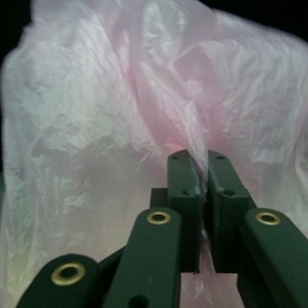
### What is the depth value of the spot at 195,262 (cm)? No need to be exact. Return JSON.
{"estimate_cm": 8}

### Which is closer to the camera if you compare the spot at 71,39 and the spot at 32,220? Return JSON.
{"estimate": "spot at 32,220"}

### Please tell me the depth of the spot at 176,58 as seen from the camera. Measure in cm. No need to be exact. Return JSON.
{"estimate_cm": 16}

